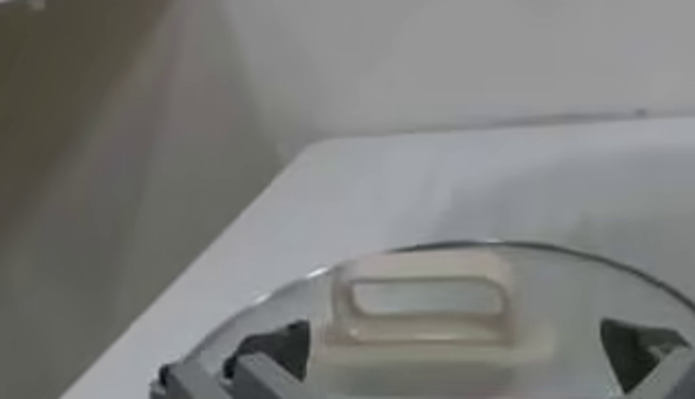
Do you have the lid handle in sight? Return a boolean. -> True
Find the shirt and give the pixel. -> This photo doesn't show any shirt.
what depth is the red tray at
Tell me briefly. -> This photo doesn't show any red tray.
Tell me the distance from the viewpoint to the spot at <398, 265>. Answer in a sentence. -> By my estimate, the spot at <398, 265> is 32.9 cm from the camera.
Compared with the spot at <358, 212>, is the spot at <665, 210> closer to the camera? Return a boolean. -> True
